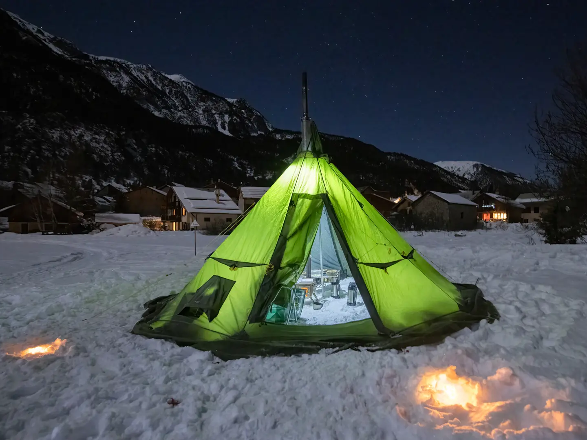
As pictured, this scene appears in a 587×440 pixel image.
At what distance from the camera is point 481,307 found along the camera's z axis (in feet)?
17.2

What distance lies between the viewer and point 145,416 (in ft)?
9.88

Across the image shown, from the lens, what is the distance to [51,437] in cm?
279

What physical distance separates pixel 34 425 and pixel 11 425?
0.21m

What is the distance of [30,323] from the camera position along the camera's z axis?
6.00 meters

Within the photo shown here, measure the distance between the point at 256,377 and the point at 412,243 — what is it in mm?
17677

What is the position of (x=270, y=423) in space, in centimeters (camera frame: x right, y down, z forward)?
(-18, 169, 285)

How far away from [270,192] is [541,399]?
4825 mm

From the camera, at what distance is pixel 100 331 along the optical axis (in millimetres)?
5437

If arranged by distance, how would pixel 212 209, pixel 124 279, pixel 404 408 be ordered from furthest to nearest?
pixel 212 209 > pixel 124 279 > pixel 404 408

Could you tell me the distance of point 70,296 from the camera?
771 cm

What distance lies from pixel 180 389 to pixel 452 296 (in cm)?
411

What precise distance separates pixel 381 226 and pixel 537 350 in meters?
2.78

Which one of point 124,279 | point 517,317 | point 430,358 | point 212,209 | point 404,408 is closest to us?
point 404,408

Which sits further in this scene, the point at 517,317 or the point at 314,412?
the point at 517,317

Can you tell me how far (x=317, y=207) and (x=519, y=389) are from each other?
3496 mm

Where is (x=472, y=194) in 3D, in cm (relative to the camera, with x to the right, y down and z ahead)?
(3142, -439, 5704)

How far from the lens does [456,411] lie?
2803 millimetres

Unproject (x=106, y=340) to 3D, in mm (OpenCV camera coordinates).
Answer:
(-2570, 1675, 4981)

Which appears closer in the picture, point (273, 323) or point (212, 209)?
point (273, 323)

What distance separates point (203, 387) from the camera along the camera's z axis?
3510 mm

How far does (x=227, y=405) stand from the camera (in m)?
3.17

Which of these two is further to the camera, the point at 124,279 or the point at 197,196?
the point at 197,196
